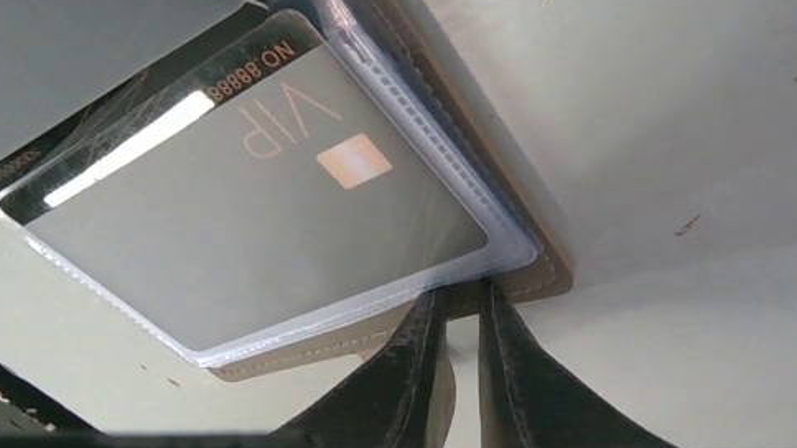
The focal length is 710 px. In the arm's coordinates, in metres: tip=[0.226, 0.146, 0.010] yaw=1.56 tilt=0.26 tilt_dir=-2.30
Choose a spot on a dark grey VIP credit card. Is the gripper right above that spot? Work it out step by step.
Dark grey VIP credit card: pixel (251, 201)
Spot straight below the gripper: (464, 287)
Gap right in the image ≈ -0.038 m
Gap up in the image ≈ 0.027 m
Image right, in the arm's axes = (cos(yaw), sin(yaw)) = (cos(1.56), sin(1.56)) = (0.011, 1.000)
Image up, in the arm's axes = (-sin(yaw), cos(yaw)) = (-1.000, 0.011)
Move = gap right × image right + gap up × image up = -0.038 × (0.011, 1.000) + 0.027 × (-1.000, 0.011) = (-0.027, -0.038) m
Target = tip + move = (0.226, 0.146) + (-0.027, -0.038) = (0.199, 0.108) m
Distance to move = √((-0.027)² + (-0.038)²) = 0.047 m
Lined up (within 0.02 m)? 0.047 ≥ 0.02, so no
